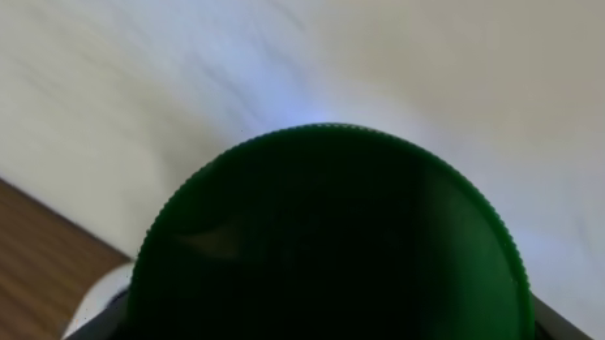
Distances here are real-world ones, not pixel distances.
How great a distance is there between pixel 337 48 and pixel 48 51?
126mm

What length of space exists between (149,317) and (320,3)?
0.104 m

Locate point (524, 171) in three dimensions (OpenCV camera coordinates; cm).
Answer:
(8.1, 0.0, 15.0)

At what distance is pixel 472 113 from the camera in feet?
0.469

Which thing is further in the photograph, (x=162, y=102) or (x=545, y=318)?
(x=162, y=102)

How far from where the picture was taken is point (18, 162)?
0.233m

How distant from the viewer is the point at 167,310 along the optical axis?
8.0 centimetres

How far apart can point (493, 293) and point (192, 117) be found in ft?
0.456

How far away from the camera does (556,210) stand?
154mm

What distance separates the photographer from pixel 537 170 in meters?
0.148

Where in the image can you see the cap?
(326, 275)

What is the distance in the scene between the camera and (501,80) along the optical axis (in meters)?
0.133

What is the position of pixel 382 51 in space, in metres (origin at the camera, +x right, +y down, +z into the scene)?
(0.027, -0.040, 0.139)

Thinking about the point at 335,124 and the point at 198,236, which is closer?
the point at 198,236

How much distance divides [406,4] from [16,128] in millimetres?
199

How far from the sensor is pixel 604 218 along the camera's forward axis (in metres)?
0.150

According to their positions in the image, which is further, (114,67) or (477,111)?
(114,67)

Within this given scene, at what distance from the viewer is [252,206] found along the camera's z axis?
7.9 centimetres
